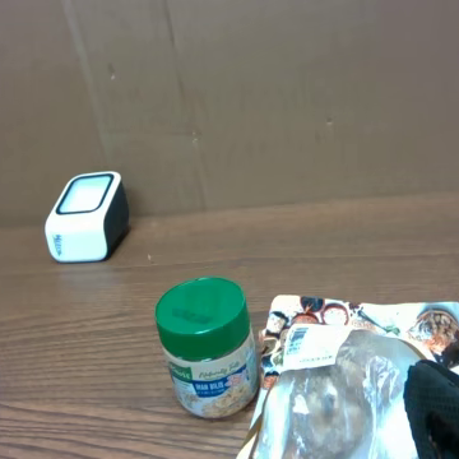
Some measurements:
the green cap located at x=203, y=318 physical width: 6.0 cm
